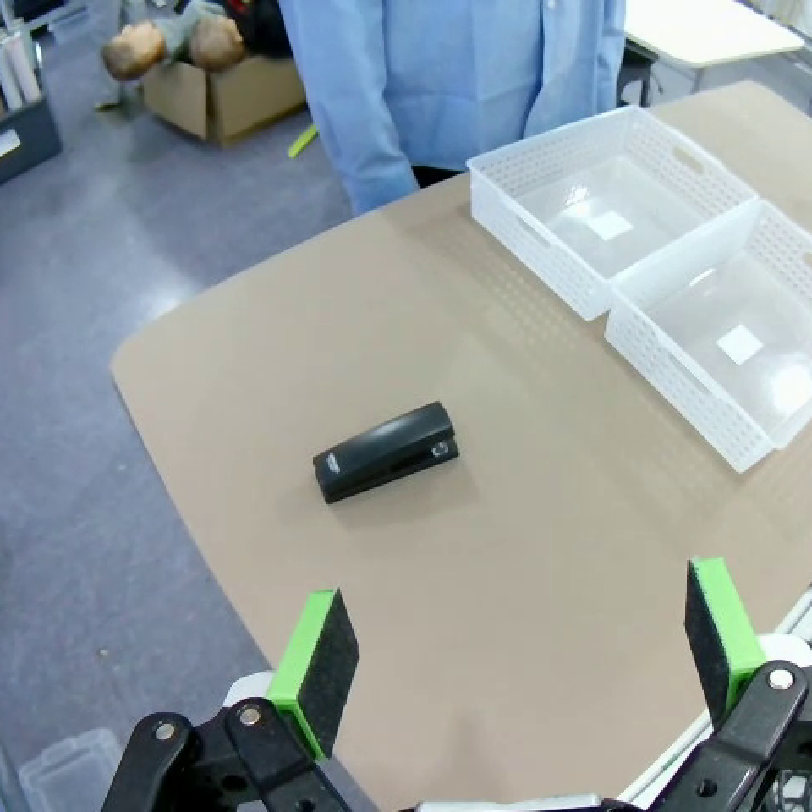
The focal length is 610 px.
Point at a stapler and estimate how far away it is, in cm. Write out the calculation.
Location: (388, 452)
Edges: (317, 477), (452, 427)
Size in the image = √((452 − 317)² + (477 − 427)²) = 144 px
Actual size ≈ 11.4 cm
Depth = focal length × actual size / size in the image = 610 × 11.4 / 144 = 48.3 cm
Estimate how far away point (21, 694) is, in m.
1.09
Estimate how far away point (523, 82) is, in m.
0.72
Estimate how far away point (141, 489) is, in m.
1.42
